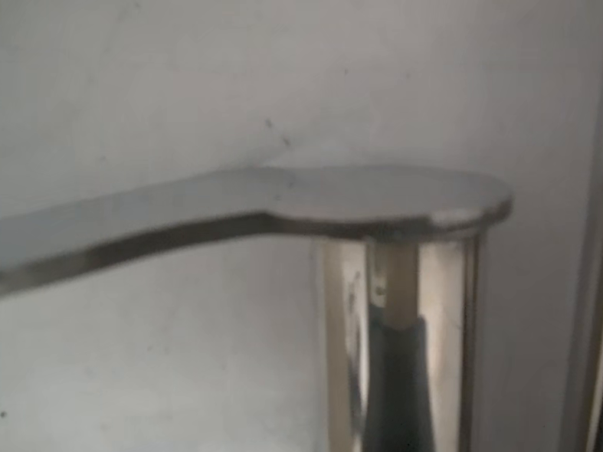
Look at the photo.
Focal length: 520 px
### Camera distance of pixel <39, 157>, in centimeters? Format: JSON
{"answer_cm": 9.7}

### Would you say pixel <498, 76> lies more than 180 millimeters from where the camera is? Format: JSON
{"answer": false}

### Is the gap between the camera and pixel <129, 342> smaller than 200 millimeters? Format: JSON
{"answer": true}

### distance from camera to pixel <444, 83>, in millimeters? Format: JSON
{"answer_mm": 78}

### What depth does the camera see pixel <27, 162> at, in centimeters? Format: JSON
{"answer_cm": 9.7}

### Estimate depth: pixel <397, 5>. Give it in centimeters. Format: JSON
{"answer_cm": 7.8}

